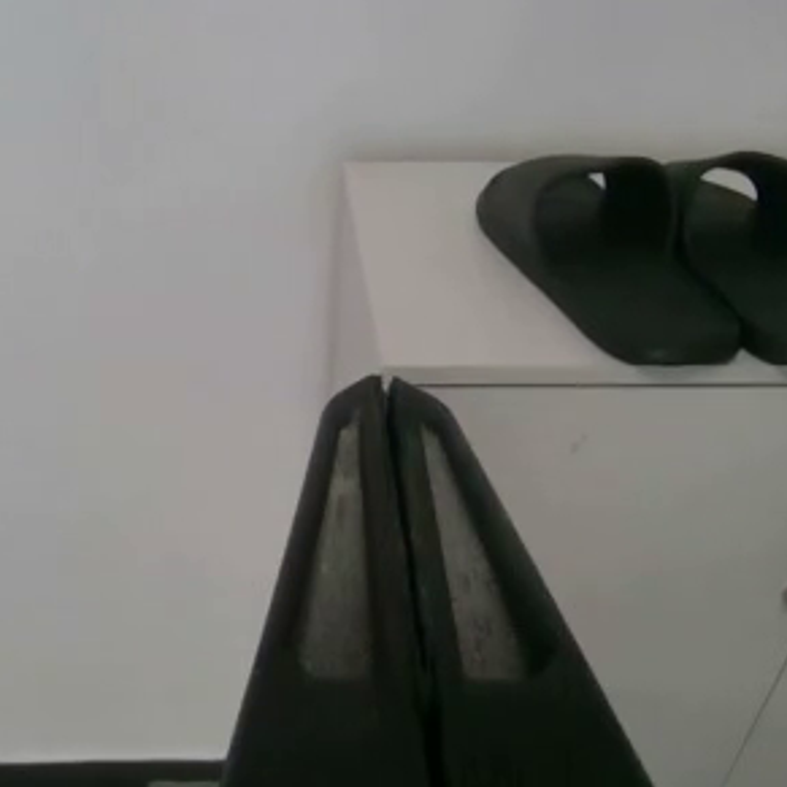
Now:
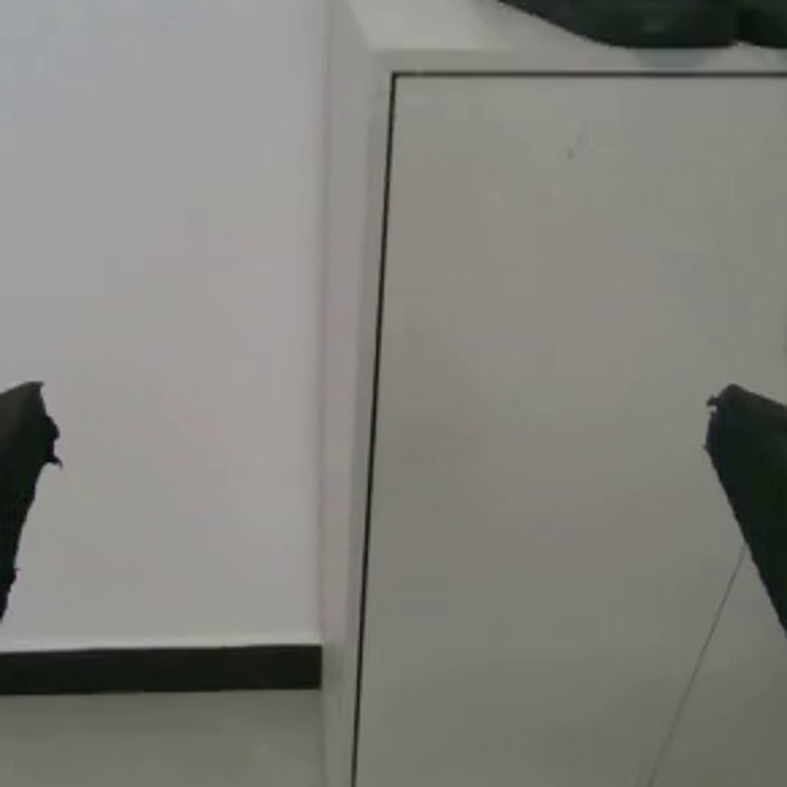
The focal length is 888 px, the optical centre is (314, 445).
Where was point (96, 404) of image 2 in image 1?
[99, 547]
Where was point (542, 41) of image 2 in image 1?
[547, 357]
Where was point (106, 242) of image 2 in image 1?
[113, 404]
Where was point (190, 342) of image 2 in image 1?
[194, 493]
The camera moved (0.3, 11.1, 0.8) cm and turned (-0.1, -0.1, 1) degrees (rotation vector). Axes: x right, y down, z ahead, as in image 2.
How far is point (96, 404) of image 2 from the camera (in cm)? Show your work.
Match in image 1: (99, 547)
Lens distortion: small
With the camera's turn undone = (99, 547) rotated by (0.1, 0.1, -1) degrees = (102, 549)
Parallax in y = 549 - 404 = 145 px
Pixels from centre = 549 - 445 = 104 px
Depth = (focal length * move down - pixels from centre * move ahead) / parallax = (888 * 11.1 - 104 * 0.8) / 145 = (9856.8 - 83.2) / 145 = 9773.6 / 145 = 67.4 cm
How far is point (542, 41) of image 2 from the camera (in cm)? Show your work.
Match in image 1: (547, 357)
Lens distortion: small
With the camera's turn undone = (547, 357) rotated by (0.1, 0.1, -1) degrees = (547, 351)
Parallax in y = 351 - 41 = 310 px
Pixels from centre = 351 - 445 = -94 px
Depth = (focal length * move down - pixels from centre * move ahead) / parallax = (888 * 11.1 - (-94) * 0.8) / 310 = (9856.8 - (-75.2)) / 310 = 9932 / 310 = 32.0 cm
